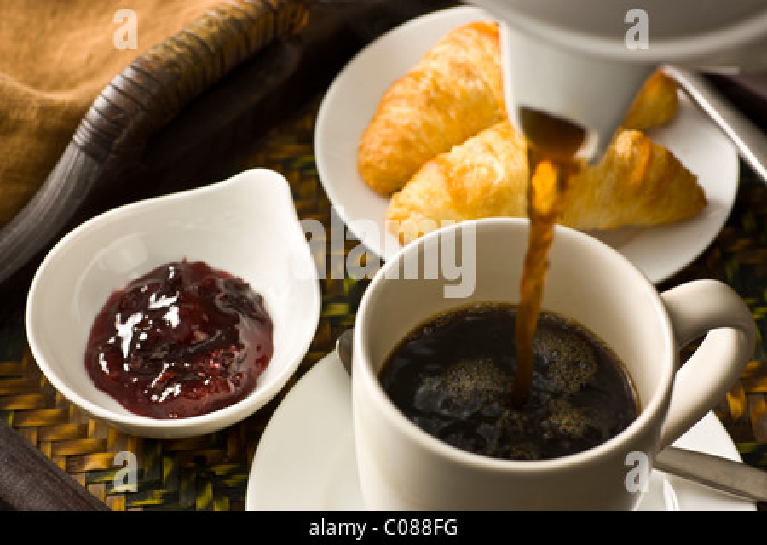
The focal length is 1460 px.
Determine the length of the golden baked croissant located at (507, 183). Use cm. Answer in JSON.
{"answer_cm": 11.1}

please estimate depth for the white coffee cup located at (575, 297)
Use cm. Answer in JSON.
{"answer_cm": 42.7}

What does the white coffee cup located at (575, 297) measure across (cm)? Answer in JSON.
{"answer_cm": 8.1}

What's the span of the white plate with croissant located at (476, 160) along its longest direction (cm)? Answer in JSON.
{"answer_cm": 16.0}

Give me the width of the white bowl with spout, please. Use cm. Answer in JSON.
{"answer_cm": 10.4}

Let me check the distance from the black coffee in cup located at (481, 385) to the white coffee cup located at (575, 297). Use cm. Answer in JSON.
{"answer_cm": 4.0}

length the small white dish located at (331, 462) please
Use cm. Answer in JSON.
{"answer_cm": 15.4}

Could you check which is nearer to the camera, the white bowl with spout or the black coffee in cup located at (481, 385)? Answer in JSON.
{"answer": "black coffee in cup"}

